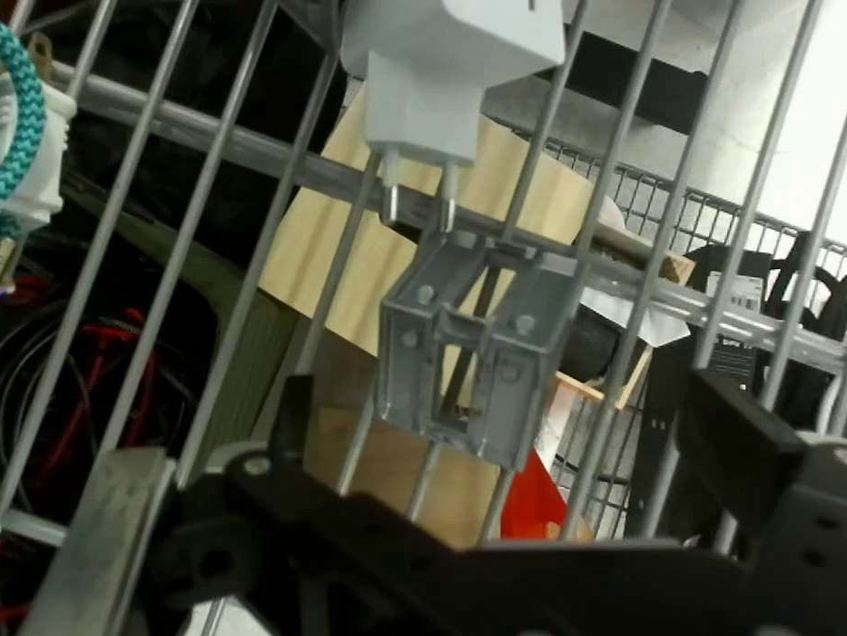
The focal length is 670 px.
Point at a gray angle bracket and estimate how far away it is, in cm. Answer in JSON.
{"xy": [513, 339], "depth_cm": 16.4}
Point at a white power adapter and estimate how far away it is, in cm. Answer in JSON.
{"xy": [432, 51], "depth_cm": 15.3}
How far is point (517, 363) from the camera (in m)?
0.166
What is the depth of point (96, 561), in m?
0.090
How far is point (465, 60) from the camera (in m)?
0.156
